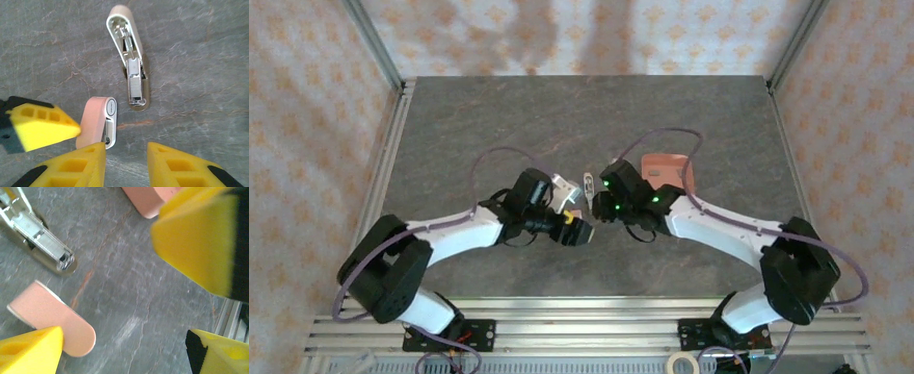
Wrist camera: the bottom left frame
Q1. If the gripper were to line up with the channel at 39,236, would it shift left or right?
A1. left

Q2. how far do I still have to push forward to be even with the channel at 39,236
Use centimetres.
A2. 5.8 centimetres

